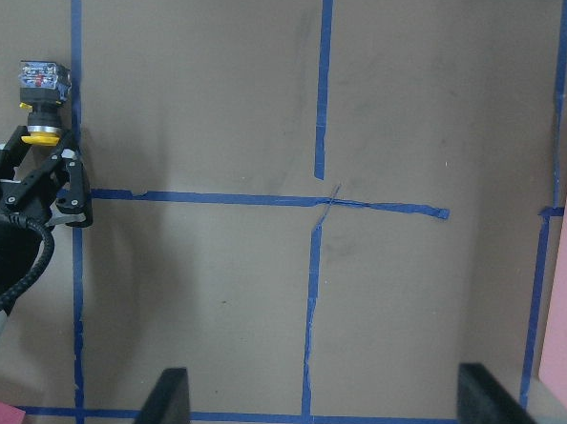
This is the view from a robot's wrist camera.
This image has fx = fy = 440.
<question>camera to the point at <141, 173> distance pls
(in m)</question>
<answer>The point at <141, 173> has a depth from the camera of 0.444 metres.</answer>
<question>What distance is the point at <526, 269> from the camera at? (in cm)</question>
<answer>The camera sees the point at <526, 269> at a depth of 45.9 centimetres.</answer>
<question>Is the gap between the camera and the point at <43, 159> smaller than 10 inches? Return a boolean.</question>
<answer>false</answer>
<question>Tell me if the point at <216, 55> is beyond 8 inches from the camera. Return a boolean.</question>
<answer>true</answer>
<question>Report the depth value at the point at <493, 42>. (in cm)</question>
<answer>Along the camera's viewing axis, the point at <493, 42> is 43.2 centimetres out.</answer>
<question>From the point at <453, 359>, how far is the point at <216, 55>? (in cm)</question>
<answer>The Euclidean distance from the point at <453, 359> to the point at <216, 55> measures 39.8 centimetres.</answer>
